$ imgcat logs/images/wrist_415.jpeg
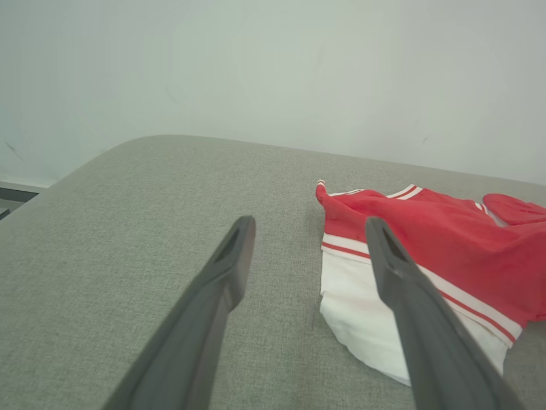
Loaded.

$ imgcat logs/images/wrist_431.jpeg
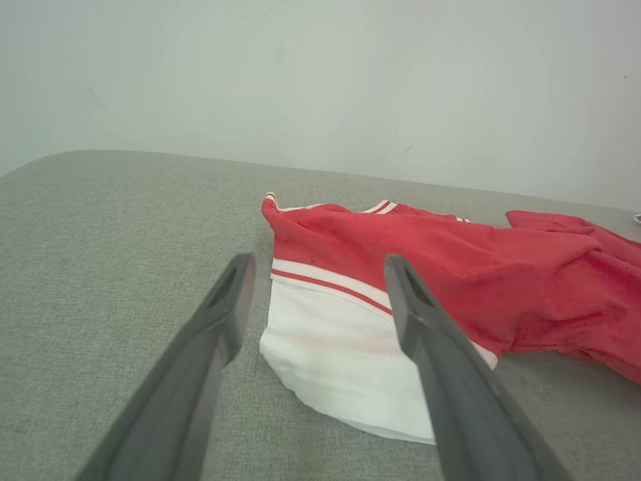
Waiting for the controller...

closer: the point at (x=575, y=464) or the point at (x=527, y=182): the point at (x=575, y=464)
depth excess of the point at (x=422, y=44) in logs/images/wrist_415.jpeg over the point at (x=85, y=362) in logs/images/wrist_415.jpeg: 0.341 meters
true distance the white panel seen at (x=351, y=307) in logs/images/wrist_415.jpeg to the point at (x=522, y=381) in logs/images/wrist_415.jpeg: 0.131 meters
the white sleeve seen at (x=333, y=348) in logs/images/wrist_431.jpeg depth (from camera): 0.195 meters
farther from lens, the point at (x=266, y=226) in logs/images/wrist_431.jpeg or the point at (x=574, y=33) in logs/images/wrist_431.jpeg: the point at (x=574, y=33) in logs/images/wrist_431.jpeg
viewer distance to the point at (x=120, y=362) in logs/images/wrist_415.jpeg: 0.175 meters
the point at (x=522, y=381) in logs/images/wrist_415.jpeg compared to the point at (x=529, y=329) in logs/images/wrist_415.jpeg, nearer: the point at (x=522, y=381) in logs/images/wrist_415.jpeg
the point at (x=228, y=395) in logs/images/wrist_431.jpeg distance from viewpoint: 0.176 meters
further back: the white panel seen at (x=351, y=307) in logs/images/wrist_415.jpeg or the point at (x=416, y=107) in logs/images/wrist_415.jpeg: the point at (x=416, y=107) in logs/images/wrist_415.jpeg
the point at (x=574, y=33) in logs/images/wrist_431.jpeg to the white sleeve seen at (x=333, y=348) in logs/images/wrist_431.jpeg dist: 0.726 meters
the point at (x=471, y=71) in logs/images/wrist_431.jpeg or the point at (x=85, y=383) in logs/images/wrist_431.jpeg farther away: the point at (x=471, y=71) in logs/images/wrist_431.jpeg
